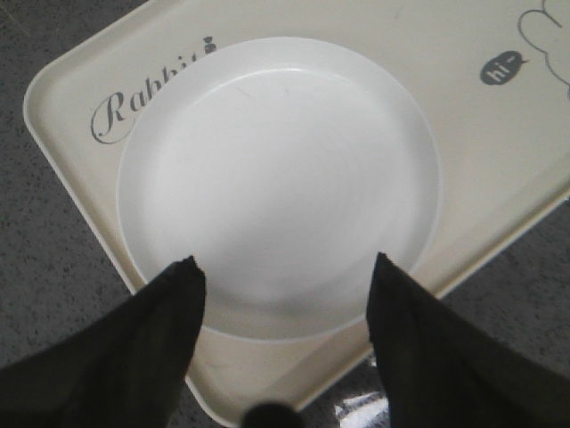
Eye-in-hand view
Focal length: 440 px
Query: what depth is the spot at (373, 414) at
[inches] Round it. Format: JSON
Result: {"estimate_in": 9}
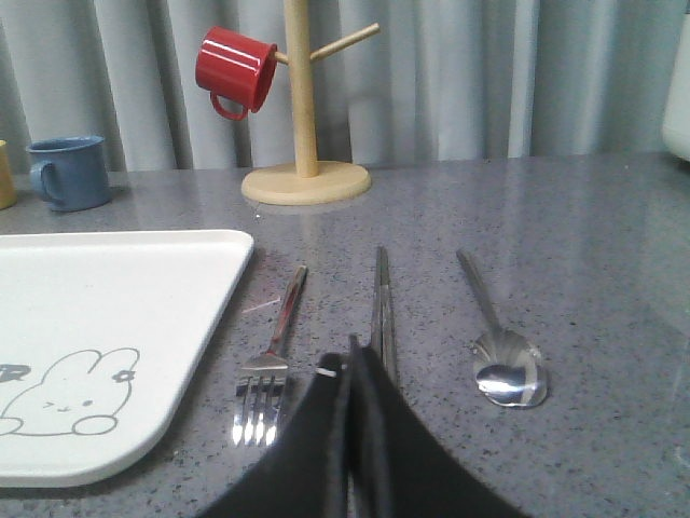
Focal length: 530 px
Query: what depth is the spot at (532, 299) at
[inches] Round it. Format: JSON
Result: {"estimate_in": 14}
